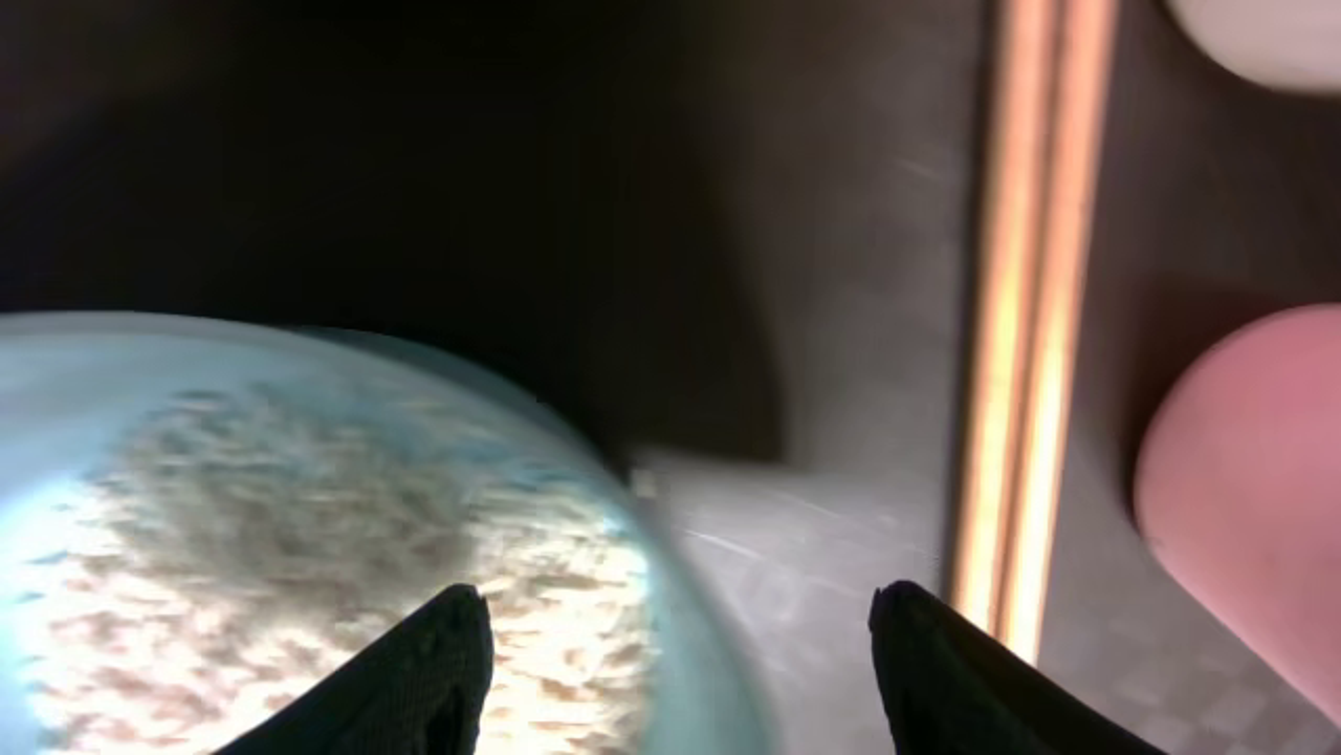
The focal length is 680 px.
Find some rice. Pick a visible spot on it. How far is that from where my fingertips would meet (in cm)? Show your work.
Where the fingertips would meet: at (669, 620), depth ≈ 9.5 cm
Rice: at (277, 521), depth ≈ 10.5 cm
Forward = object depth − fingertip depth = 10.5 − 9.5 = 1.0 cm
Right of the fingertips ≈ -6.1 cm
Down from the fingertips ≈ -1.2 cm
Distance = √(forward² + right² + down²) = √(1.0² + (-6.1)² + (-1.2)²) = 6.3 cm
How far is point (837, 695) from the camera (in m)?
0.132
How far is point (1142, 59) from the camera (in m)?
0.105
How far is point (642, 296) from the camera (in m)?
0.106
